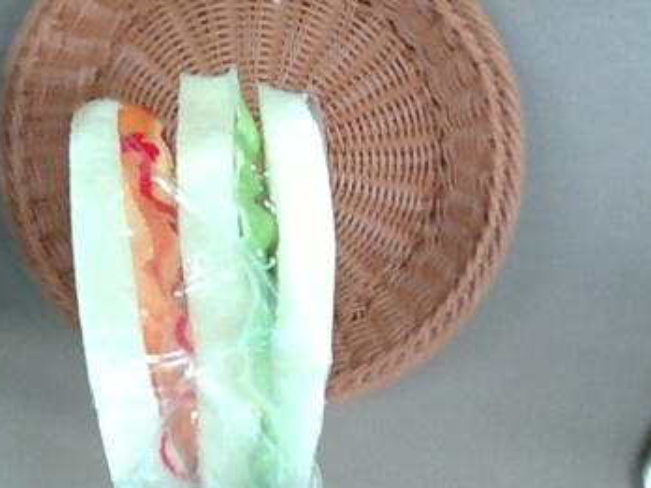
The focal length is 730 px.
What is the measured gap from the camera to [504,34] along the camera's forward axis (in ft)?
1.409

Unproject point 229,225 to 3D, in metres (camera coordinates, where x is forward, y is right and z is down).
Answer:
(0.146, -0.020, -0.004)

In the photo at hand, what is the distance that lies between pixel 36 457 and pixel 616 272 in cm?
42.5

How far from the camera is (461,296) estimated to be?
415 millimetres

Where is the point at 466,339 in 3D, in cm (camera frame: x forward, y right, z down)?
(48.6, 9.3, 6.3)

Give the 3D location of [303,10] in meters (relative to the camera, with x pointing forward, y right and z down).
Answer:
(0.416, -0.013, -0.134)

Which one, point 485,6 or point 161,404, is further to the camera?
point 485,6

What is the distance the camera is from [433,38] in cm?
40.0

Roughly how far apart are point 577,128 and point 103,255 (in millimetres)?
367

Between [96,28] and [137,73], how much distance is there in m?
0.034

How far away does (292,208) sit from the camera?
0.496 feet

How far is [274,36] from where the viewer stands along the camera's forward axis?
419 millimetres

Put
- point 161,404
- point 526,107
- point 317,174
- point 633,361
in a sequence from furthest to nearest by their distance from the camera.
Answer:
point 633,361 > point 526,107 > point 317,174 > point 161,404

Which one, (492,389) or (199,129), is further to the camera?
(492,389)

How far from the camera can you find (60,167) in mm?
426

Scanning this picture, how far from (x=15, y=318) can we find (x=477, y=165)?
0.325 m

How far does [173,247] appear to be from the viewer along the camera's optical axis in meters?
0.144

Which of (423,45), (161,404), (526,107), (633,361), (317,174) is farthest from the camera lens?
(633,361)

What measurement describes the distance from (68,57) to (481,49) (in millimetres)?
230

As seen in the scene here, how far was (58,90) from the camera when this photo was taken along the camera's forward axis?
41.5 cm

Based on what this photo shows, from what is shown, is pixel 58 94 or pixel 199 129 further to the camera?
pixel 58 94

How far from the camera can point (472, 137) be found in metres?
0.410
